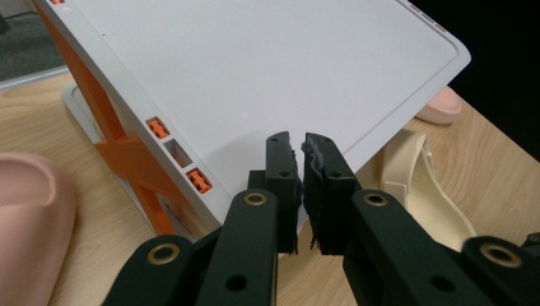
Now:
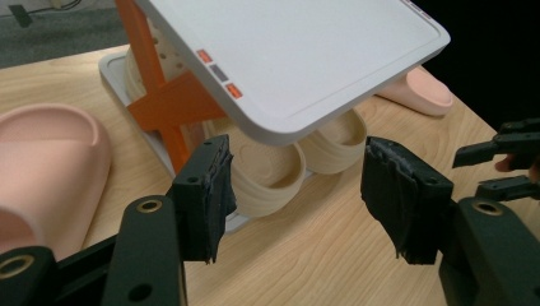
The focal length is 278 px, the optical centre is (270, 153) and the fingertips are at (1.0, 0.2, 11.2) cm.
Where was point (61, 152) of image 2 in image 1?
[6, 221]
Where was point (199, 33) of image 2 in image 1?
[152, 92]
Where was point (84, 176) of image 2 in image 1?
[37, 245]
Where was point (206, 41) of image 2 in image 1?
[162, 102]
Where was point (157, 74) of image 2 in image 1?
[114, 127]
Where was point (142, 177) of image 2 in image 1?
[115, 229]
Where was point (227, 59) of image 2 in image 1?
[192, 126]
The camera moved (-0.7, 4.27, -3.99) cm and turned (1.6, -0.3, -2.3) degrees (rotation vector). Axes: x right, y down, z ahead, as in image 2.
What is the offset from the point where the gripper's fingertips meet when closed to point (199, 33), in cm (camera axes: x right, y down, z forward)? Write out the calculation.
In image 1: (152, 92)
Lens distortion: small
With the camera's turn undone = (152, 92) rotated by (-1.6, 0.3, 2.3) degrees = (157, 96)
Parallax in y = 96 - 33 = 63 px
Pixels from centre = 96 - 153 = -57 px
Depth = (focal length * move down - pixels from centre * move ahead) / parallax = (278 * 4.27 - (-57) * (-3.99)) / 63 = (1187.06 - 227.43) / 63 = 959.63 / 63 = 15.2 cm
Right of the camera = (x - centre x) * depth / focal length = (199 - 270) * 15.2 / 278 = -3.9 cm
Down from the camera = (y - centre y) * depth / focal length = (33 - 153) * 15.2 / 278 = -6.6 cm
Offset = (right, down, depth) - fingertips = (-3.9, -6.6, 15.2) - (1.0, 0.2, 11.2) = (-4.9, -6.8, 4.0) cm
Would the fingertips close on that exact spot? no
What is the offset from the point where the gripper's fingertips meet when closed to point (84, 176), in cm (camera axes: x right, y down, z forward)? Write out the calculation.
In image 1: (37, 245)
Lens distortion: small
With the camera's turn undone = (37, 245) rotated by (-1.6, 0.3, 2.3) degrees = (34, 244)
Parallax in y = 244 - 176 = 68 px
Pixels from centre = 244 - 153 = 91 px
Depth = (focal length * move down - pixels from centre * move ahead) / parallax = (278 * 4.27 - 91 * (-3.99)) / 68 = (1187.06 - (-363.09)) / 68 = 1550.15 / 68 = 22.8 cm
Right of the camera = (x - centre x) * depth / focal length = (84 - 270) * 22.8 / 278 = -15.3 cm
Down from the camera = (y - centre y) * depth / focal length = (176 - 153) * 22.8 / 278 = 1.9 cm
Offset = (right, down, depth) - fingertips = (-15.3, 1.9, 22.8) - (1.0, 0.2, 11.2) = (-16.3, 1.7, 11.6) cm
Would the fingertips close on that exact spot? no
